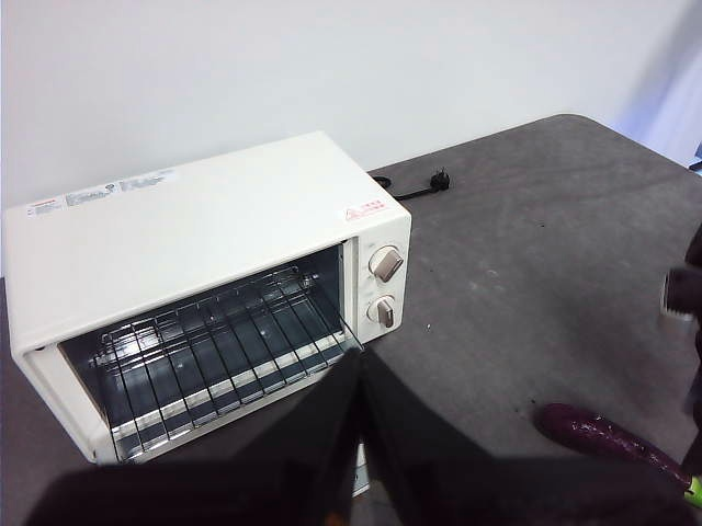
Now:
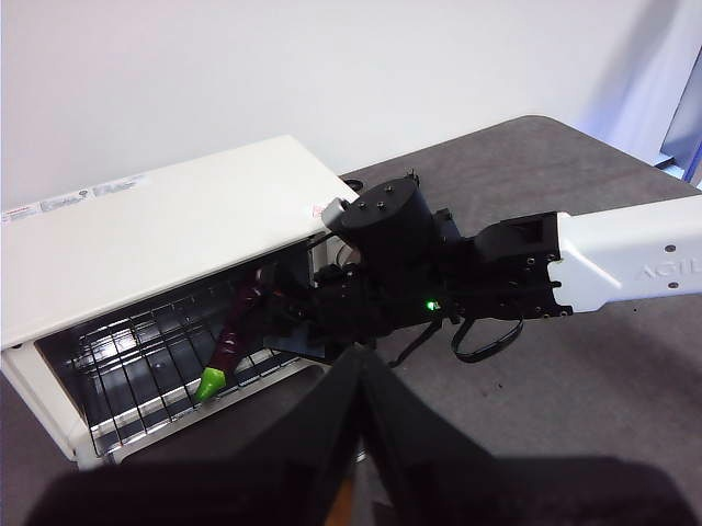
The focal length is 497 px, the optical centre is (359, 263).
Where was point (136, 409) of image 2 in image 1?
[158, 411]
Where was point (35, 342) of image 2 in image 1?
[59, 344]
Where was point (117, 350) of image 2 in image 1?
[140, 348]
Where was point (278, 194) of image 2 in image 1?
[309, 194]
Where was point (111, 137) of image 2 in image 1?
[138, 128]
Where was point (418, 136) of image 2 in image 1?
[449, 133]
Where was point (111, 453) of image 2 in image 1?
[133, 458]
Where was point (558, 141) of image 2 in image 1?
[595, 143]
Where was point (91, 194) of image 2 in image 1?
[118, 188]
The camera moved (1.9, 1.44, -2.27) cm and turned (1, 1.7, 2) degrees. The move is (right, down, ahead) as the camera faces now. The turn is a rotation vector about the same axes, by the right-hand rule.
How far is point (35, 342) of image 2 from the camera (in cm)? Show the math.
Same point in image 1: (59, 344)
Lens distortion: small
Corrected for the turn = (59, 344) rotated by (-1, -1.7, -2) degrees = (41, 365)
Parallax in y = 365 - 342 = 23 px
Pixels from centre = 365 - 263 = 102 px
Depth = (focal length * move down - pixels from centre * move ahead) / parallax = (497 * 1.44 - 102 * (-2.27)) / 23 = (715.68 - (-231.54)) / 23 = 947.22 / 23 = 41.2 cm
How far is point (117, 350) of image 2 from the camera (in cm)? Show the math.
Same point in image 1: (140, 348)
Lens distortion: small
Corrected for the turn = (140, 348) rotated by (-1, -1.7, -2) degrees = (125, 366)
Parallax in y = 366 - 350 = 16 px
Pixels from centre = 366 - 263 = 103 px
Depth = (focal length * move down - pixels from centre * move ahead) / parallax = (497 * 1.44 - 103 * (-2.27)) / 16 = (715.68 - (-233.81)) / 16 = 949.49 / 16 = 59.3 cm
